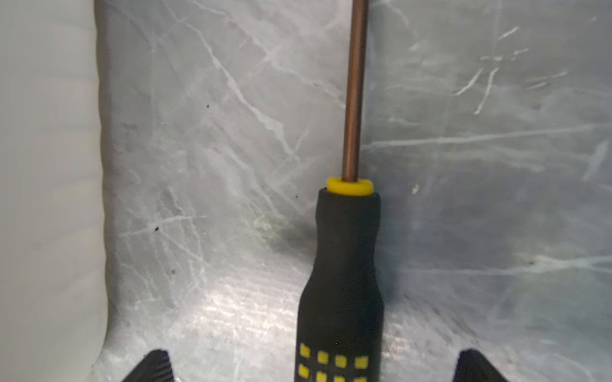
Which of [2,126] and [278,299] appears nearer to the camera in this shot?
[2,126]

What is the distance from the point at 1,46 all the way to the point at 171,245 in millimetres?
76

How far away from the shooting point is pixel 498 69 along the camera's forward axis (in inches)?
3.98

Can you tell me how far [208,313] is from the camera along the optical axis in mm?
142

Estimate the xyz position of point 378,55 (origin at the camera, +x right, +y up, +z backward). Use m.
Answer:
(0.022, 0.039, -0.109)

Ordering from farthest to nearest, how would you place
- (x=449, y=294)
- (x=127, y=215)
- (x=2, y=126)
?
(x=127, y=215) > (x=449, y=294) > (x=2, y=126)

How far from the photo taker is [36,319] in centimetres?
11.4

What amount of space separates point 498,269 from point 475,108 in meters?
0.047

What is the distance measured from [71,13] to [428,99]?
113 millimetres

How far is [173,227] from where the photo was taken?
13.9cm

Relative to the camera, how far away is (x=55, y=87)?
110 millimetres

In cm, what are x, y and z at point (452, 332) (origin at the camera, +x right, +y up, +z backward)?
(4.7, -4.2, -11.9)

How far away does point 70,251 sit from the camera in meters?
0.124

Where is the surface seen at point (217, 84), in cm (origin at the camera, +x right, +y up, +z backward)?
(-3.0, 3.4, -12.4)

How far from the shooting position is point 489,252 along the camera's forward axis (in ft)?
0.365

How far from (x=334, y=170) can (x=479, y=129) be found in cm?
4.5

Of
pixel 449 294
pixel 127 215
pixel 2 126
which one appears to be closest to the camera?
pixel 2 126

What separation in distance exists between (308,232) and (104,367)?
0.106m

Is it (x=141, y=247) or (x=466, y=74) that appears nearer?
(x=466, y=74)

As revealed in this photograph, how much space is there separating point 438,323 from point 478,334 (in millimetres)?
12

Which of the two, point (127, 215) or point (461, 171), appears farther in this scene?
point (127, 215)

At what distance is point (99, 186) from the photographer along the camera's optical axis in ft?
0.445

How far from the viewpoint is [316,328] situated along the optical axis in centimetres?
10.7
